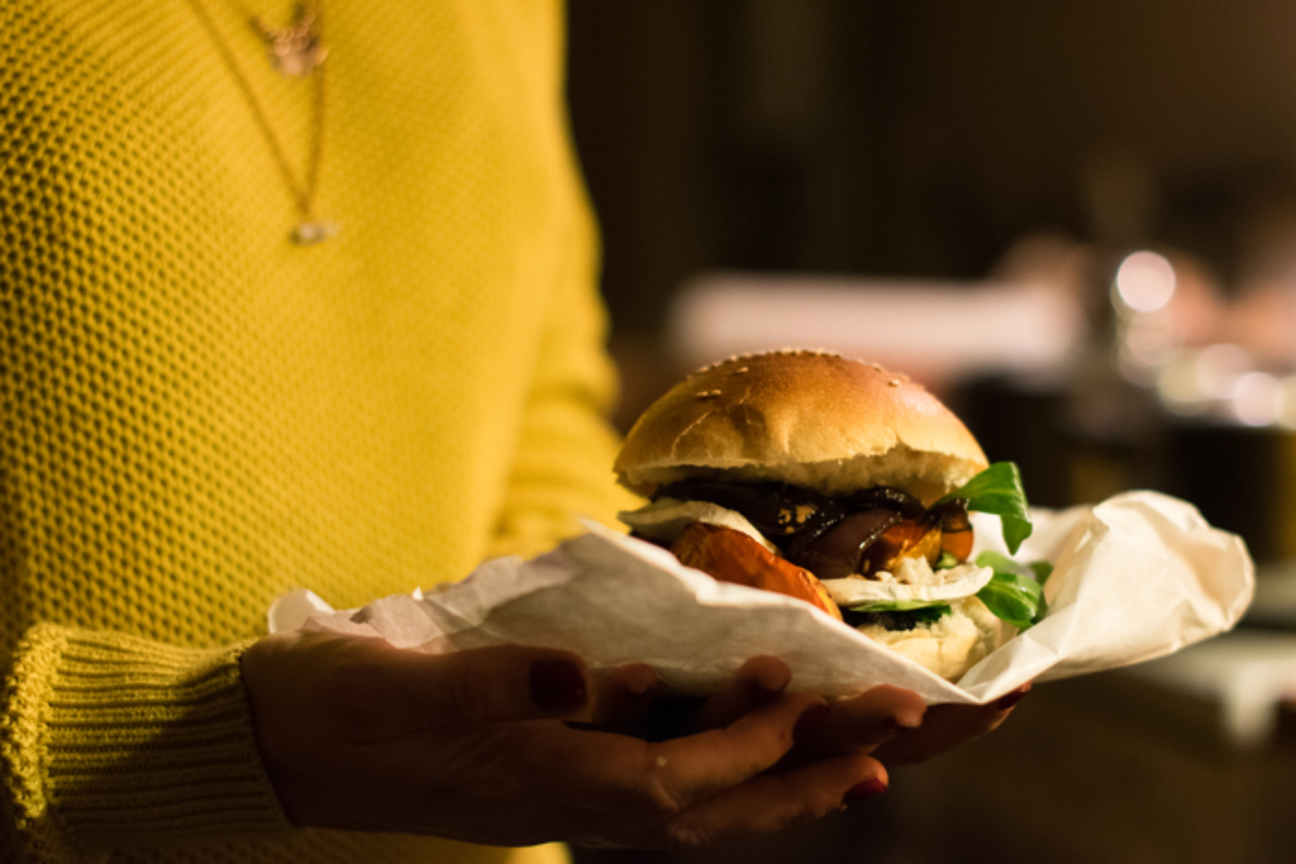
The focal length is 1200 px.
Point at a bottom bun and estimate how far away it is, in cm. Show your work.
Position in the image: (948, 639)
Edges: (859, 631), (1015, 631)
Span in the image = 1015 − 859 = 156 px
Physical span ≈ 4.5 cm
Distance = focal length × physical span / span in the image = 1200 × 4.5 / 156 = 34.6 cm
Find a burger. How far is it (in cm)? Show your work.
Position in the image: (835, 502)
Edges: (647, 413), (1039, 594)
Span in the image = √((1039 − 647)² + (594 − 413)²) = 432 px
Physical span ≈ 13.0 cm
Distance = focal length × physical span / span in the image = 1200 × 13.0 / 432 = 36.1 cm
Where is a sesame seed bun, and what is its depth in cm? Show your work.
Position in the image: (802, 430)
Edges: (635, 426), (972, 437)
Span in the image = √((972 − 635)² + (437 − 426)²) = 337 px
Physical span ≈ 10.3 cm
Distance = focal length × physical span / span in the image = 1200 × 10.3 / 337 = 36.7 cm
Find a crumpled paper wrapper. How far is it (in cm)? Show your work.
Position in the image: (722, 626)
Edges: (271, 626), (1248, 589)
Span in the image = √((1248 − 271)² + (626 − 589)²) = 978 px
Physical span ≈ 25.4 cm
Distance = focal length × physical span / span in the image = 1200 × 25.4 / 978 = 31.2 cm
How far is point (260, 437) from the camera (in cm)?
38.0
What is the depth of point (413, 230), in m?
0.44
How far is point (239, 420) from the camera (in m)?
0.38
